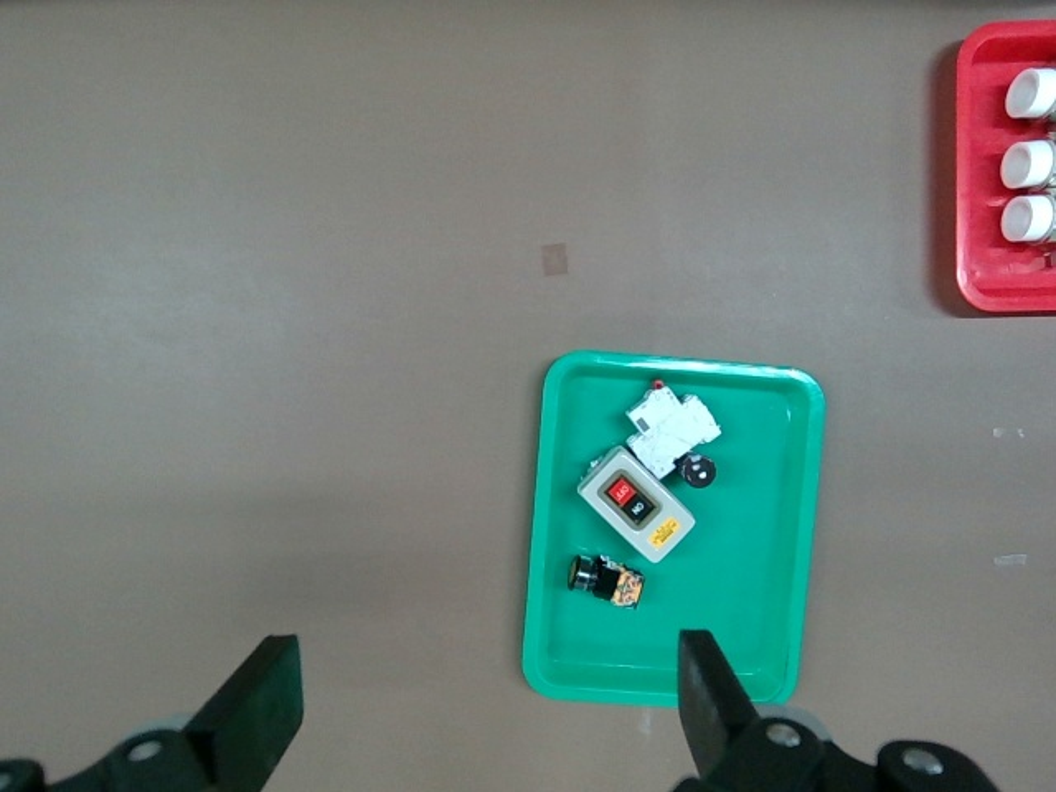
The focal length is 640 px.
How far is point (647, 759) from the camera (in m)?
0.635
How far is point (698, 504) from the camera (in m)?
0.621
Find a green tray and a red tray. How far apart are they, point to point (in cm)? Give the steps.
Green tray: pixel (735, 576), depth ≈ 62.4 cm
Red tray: pixel (1002, 276), depth ≈ 61.1 cm
Offset across the image ≈ 38.8 cm
Depth offset = 62.4 - 61.1 = 1.3 cm
Distance = √(offset across the image² + depth offset²) = √(38.8² + 1.3²) = 38.8 cm
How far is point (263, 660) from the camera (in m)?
0.135
